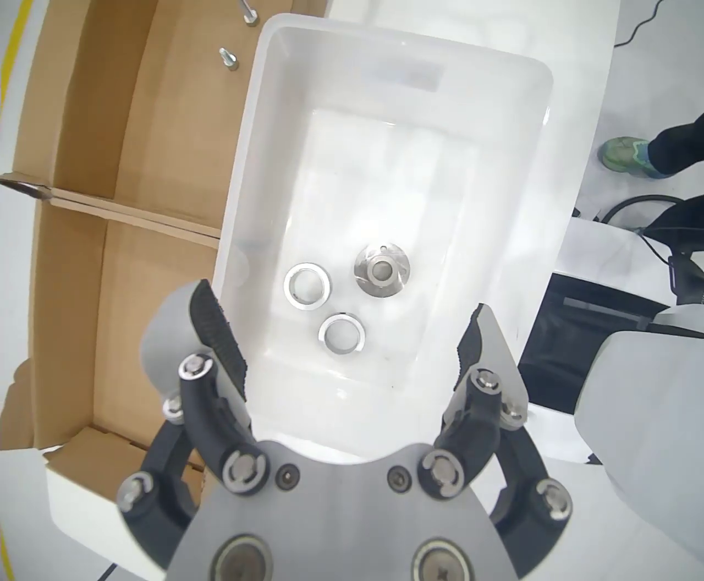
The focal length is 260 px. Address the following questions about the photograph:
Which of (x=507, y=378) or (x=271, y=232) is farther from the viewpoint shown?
(x=271, y=232)

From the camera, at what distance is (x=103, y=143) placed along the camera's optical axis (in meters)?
0.271

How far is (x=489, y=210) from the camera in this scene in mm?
255

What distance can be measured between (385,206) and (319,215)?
68 mm

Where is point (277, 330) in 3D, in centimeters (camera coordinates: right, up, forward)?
(-7.2, -4.0, 29.0)

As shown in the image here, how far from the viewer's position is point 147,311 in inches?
12.17

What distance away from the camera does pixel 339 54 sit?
0.185 m

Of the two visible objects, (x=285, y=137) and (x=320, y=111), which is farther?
(x=320, y=111)

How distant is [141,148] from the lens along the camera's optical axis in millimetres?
287

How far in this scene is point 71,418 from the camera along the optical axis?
316 millimetres

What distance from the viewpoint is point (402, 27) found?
242 millimetres

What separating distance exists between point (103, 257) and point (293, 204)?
252mm

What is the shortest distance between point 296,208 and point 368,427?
22.3cm

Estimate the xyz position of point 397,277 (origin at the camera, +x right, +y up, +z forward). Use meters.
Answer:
(0.054, 0.016, 0.262)

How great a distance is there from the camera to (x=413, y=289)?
27.2cm

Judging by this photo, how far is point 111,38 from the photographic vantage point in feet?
0.796

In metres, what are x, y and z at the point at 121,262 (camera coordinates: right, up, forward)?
(-0.267, 0.038, 0.306)

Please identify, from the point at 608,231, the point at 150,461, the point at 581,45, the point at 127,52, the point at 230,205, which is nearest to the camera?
the point at 150,461

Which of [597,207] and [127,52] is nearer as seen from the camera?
[127,52]

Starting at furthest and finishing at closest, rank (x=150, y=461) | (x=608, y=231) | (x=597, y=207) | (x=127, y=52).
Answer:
(x=597, y=207) → (x=608, y=231) → (x=127, y=52) → (x=150, y=461)

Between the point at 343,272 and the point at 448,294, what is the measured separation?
11.0 centimetres

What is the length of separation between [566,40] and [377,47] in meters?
0.221

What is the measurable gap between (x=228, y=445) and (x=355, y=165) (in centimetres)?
26.2
